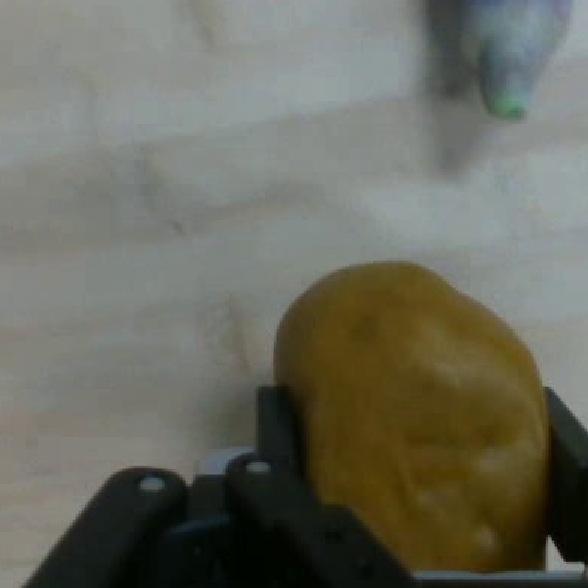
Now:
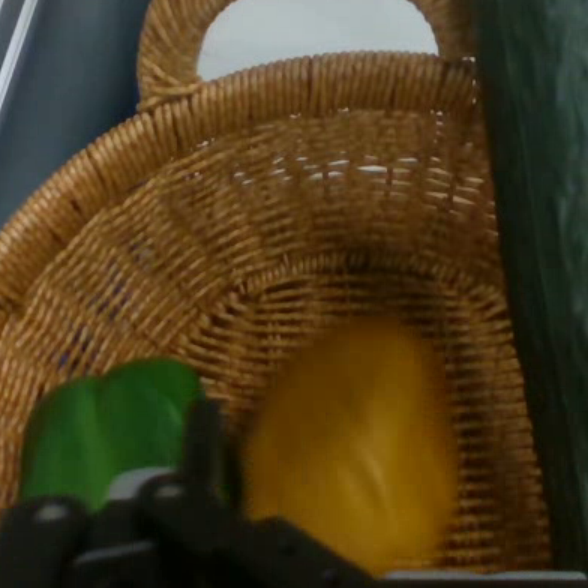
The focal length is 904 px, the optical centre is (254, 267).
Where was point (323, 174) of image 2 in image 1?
out of view
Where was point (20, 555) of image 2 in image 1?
on the gripper
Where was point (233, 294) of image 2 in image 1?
out of view
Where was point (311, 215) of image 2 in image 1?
out of view
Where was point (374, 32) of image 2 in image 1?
out of view
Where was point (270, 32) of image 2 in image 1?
out of view
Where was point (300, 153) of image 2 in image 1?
out of view
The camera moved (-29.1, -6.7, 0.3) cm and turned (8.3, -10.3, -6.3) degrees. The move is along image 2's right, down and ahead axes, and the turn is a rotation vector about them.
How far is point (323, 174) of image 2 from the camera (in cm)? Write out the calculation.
Same point in image 1: out of view, so can't triangulate
Estimated depth ≈ 31.2 cm
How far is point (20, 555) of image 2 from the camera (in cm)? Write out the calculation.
Same point in image 1: it moves with the camera, so can't triangulate
Estimated depth ≈ 11.4 cm
